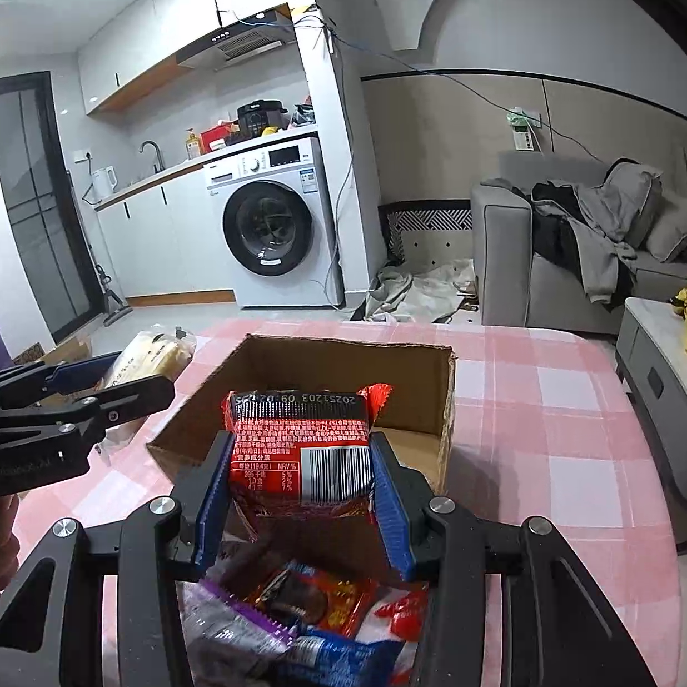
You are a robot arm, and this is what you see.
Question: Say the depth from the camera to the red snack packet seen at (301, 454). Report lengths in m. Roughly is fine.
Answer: 0.11 metres.

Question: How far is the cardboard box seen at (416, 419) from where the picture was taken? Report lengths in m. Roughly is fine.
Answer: 0.35 metres.

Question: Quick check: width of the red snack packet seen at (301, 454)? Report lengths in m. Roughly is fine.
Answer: 0.05 metres.

